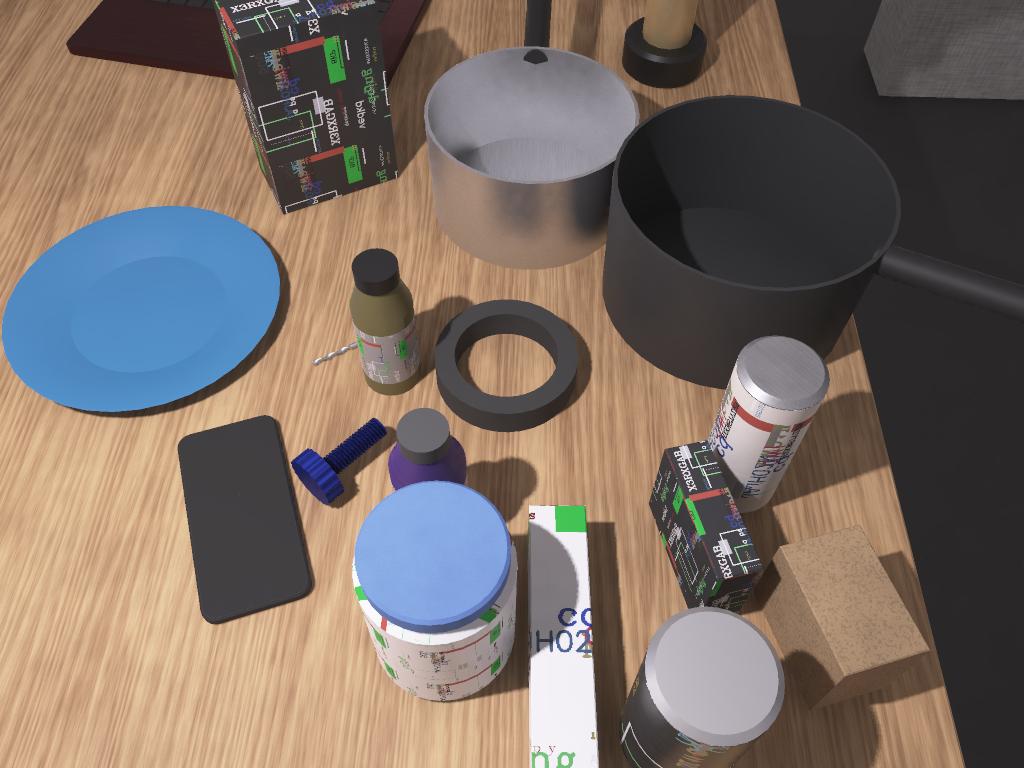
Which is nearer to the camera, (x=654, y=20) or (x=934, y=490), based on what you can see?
(x=654, y=20)

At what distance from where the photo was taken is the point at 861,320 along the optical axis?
5.858 ft

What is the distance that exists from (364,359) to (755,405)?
0.276m

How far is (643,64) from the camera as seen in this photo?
0.852m

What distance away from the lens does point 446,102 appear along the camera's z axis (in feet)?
2.430

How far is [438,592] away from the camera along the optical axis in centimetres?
43.6

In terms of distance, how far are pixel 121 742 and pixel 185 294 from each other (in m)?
0.340

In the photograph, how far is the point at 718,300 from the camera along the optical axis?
583mm

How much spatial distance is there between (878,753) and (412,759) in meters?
0.270

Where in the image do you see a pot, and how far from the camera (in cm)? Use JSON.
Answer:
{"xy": [527, 138], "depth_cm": 81.8}

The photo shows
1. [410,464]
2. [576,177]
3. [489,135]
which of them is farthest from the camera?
[489,135]

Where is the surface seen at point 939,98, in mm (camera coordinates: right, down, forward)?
(1065, -711, 2204)

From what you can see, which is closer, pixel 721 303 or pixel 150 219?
pixel 721 303

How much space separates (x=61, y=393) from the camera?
63.2cm

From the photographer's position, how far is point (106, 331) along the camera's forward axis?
0.681 m

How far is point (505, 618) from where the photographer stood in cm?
47.0

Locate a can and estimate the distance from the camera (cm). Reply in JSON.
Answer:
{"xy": [766, 415], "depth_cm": 50.3}

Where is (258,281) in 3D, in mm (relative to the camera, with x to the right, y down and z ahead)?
(-201, -81, 699)

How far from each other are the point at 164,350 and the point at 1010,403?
156.8 cm
